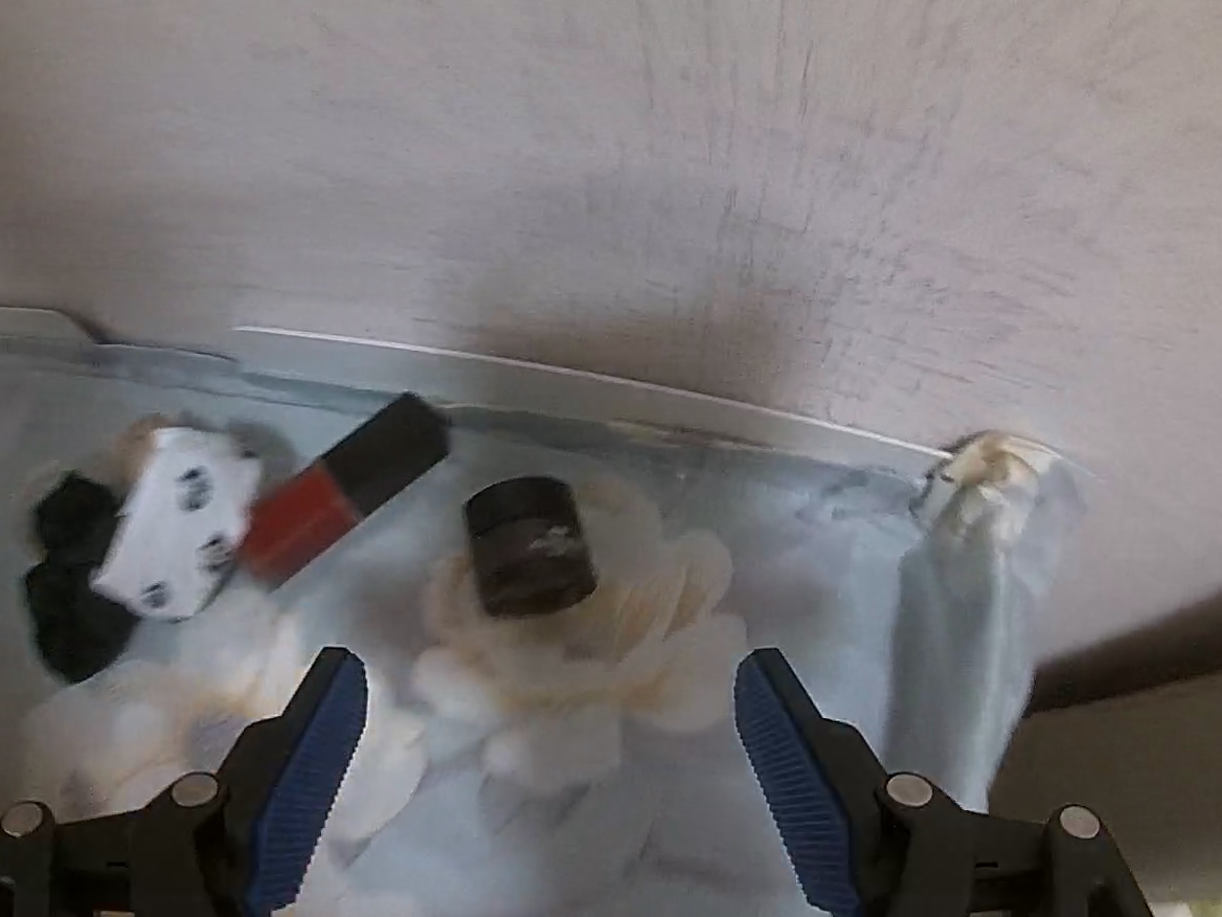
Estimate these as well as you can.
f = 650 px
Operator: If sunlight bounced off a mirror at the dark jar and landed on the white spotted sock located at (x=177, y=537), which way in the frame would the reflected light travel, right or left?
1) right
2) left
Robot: 2
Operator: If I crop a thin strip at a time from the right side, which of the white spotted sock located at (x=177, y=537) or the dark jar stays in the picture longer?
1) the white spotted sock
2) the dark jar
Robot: 1
